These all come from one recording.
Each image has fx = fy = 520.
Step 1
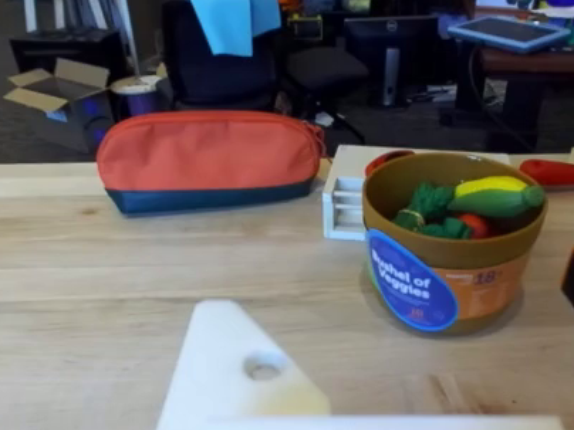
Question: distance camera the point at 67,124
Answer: 302.0 centimeters

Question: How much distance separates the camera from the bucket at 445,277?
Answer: 34.9 centimeters

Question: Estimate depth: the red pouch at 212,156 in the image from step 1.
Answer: 56.2 centimeters

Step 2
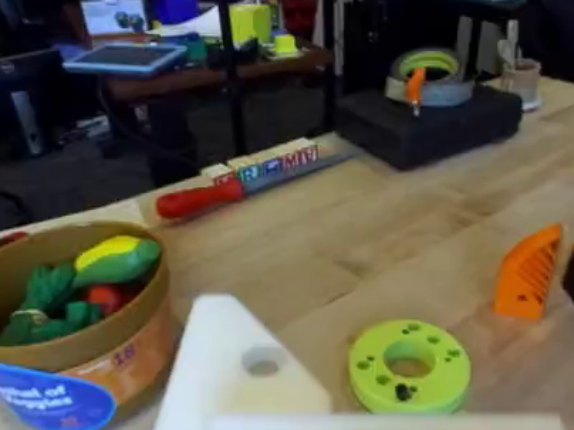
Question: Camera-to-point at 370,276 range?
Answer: 49.6 centimeters

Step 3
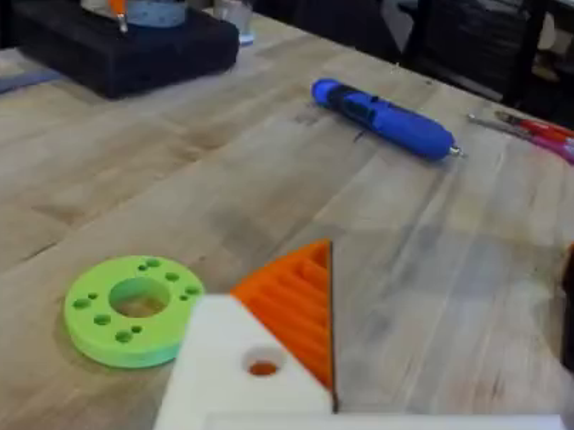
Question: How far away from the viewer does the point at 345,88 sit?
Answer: 69.6 centimeters

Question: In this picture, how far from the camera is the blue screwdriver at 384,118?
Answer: 65.6 centimeters

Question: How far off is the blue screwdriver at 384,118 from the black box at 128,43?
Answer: 31.3 centimeters

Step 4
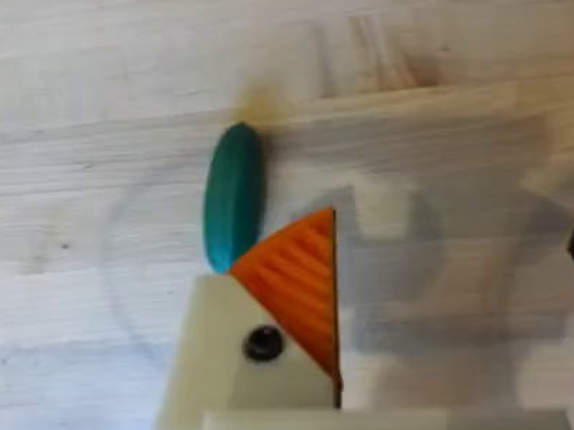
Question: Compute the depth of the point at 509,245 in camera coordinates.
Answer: 30.9 centimeters

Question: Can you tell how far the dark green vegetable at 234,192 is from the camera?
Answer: 30.2 centimeters

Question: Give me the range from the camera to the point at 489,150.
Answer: 31.5 centimeters

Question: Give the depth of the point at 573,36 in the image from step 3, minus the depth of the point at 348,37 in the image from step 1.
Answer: -119.6 centimeters

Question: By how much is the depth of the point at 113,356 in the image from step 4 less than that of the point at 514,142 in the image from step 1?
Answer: 125.4 centimeters

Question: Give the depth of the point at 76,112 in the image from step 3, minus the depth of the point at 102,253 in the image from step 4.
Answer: 22.9 centimeters

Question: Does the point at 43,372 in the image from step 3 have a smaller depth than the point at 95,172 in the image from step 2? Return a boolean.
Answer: true

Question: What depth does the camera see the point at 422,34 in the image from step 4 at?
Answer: 32.6 centimeters

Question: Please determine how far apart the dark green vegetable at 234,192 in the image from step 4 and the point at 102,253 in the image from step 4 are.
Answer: 10.9 centimeters

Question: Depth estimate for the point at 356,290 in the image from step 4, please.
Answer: 32.3 centimeters

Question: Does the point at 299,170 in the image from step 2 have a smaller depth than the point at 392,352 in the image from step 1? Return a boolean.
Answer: false

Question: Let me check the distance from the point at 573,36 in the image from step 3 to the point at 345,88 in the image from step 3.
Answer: 154.1 centimeters

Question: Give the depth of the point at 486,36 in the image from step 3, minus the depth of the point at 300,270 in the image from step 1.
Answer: 122.9 centimeters

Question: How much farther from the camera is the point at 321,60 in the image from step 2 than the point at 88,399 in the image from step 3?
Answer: 135.4 centimeters

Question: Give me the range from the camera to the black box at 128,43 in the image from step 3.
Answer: 60.4 centimeters

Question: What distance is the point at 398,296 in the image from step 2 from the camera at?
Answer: 46.7 centimeters

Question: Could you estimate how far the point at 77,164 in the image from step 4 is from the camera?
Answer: 35.6 centimeters

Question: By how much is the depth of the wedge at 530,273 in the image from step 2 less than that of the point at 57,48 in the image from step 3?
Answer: 21.8 centimeters

